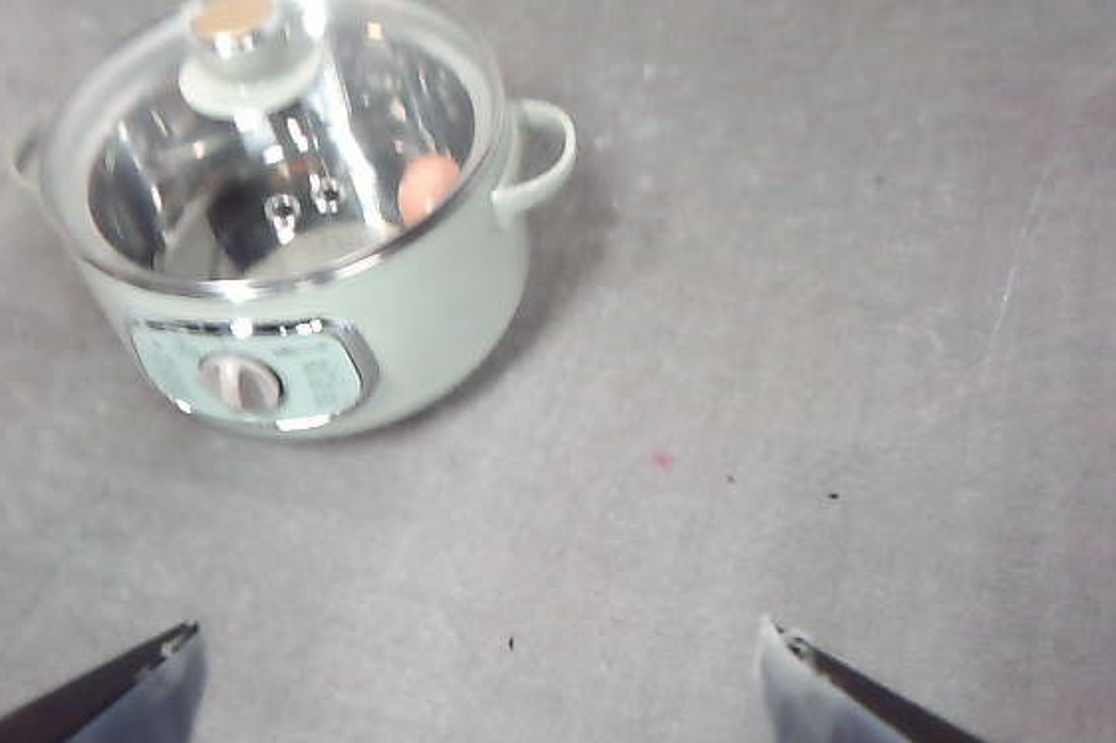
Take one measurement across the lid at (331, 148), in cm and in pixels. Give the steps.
Actual size ≈ 23.1 cm
Edges: (44, 148), (493, 148)
Apparent size = 493 - 44 = 449 px
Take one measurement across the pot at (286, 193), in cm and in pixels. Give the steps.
Actual size ≈ 25.3 cm
Edges: (132, 42), (481, 361)
Apparent size = √((481 - 132)² + (361 - 42)²) = 473 px
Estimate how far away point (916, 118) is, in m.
0.604
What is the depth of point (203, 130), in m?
0.502
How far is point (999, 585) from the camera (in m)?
0.432
